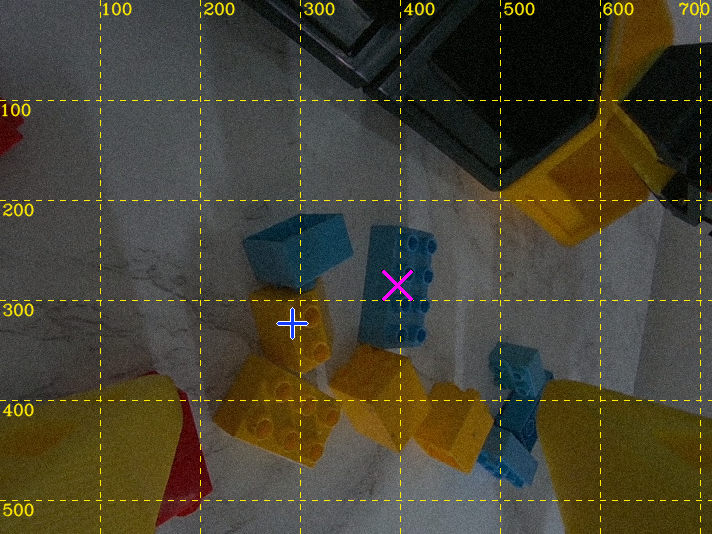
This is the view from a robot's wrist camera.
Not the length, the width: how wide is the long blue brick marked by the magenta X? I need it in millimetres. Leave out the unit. 36
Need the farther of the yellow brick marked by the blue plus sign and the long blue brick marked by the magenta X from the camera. long blue brick
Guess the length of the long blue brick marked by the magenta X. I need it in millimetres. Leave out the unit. 63
